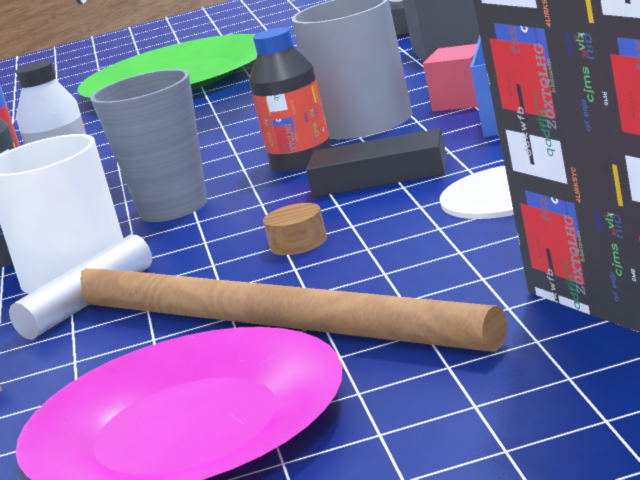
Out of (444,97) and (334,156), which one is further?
(444,97)

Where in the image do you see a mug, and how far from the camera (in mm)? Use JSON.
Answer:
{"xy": [355, 65], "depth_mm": 1176}

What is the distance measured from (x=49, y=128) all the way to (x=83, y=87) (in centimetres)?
38.8

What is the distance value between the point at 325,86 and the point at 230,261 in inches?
9.93

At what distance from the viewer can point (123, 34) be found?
1.86 meters

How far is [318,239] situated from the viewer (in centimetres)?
98.2

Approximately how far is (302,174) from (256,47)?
0.11 m

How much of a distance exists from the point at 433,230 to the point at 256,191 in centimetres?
20.9

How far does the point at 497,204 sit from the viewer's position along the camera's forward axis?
3.177ft

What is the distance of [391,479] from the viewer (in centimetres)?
67.5

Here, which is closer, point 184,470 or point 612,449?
point 612,449

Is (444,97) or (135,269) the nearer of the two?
(135,269)

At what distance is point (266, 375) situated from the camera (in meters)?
0.80

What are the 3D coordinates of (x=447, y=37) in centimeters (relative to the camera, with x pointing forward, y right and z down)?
(136.4, 12.1, -19.2)

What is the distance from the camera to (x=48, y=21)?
5.53m

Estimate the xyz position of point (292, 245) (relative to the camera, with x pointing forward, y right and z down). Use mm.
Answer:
(976, -19, 4)

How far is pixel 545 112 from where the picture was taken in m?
0.76

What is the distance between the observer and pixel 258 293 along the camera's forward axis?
86.3cm
